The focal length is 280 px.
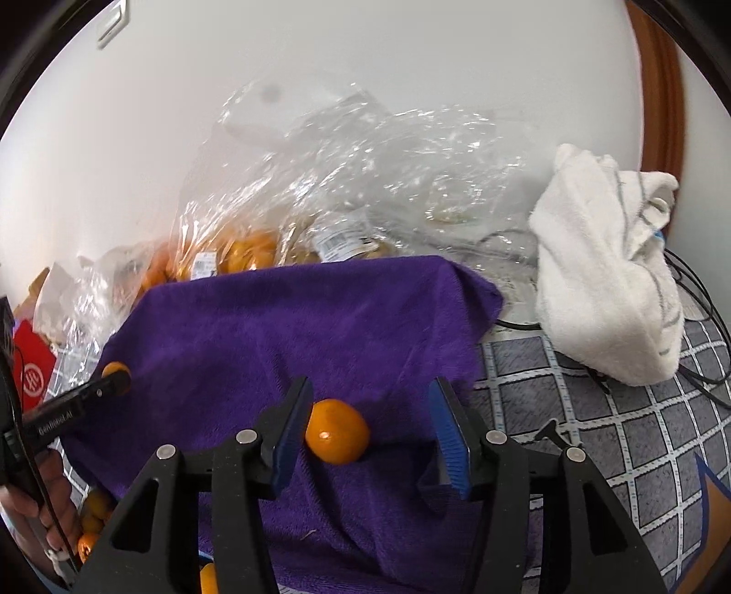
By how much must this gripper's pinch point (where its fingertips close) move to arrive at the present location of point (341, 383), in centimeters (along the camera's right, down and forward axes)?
(-1.9, 0.8, 4.4)

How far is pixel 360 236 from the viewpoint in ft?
0.798

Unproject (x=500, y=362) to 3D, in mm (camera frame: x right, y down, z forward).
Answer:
(85, 33, 169)

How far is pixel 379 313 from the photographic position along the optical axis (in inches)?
8.17

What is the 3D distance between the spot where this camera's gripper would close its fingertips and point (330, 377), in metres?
0.056

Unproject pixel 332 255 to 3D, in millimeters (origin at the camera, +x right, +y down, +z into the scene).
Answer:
(-33, -50, 242)

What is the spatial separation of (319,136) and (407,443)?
296 millimetres

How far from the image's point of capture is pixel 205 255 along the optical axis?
0.981 feet

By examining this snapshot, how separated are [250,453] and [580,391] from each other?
7.11 inches

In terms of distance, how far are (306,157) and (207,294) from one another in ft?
0.587

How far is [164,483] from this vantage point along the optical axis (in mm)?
49

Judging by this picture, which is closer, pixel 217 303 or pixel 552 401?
pixel 552 401

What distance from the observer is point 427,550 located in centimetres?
9.0

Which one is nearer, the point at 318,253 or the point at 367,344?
the point at 367,344

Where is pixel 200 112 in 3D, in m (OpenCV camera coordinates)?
(-0.215, -0.253, 0.242)

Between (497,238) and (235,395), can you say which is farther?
(497,238)

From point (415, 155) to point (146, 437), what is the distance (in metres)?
0.357

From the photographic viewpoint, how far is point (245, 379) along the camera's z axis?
0.188 metres

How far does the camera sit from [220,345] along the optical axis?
0.713 ft

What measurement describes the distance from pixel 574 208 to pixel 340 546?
0.808 ft

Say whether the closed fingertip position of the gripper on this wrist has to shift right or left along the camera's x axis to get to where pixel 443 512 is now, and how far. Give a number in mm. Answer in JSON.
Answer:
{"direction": "right", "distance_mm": 33}

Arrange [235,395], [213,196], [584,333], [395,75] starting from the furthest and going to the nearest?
[213,196], [395,75], [235,395], [584,333]

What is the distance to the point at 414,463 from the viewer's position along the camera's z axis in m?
0.129

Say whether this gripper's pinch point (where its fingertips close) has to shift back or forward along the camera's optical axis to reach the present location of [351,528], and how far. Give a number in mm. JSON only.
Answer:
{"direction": "back", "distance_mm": 20}

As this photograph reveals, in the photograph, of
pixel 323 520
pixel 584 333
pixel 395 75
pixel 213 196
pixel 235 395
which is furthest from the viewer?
pixel 213 196

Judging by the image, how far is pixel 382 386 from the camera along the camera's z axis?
6.57 inches

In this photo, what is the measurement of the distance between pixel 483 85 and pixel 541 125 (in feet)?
0.283
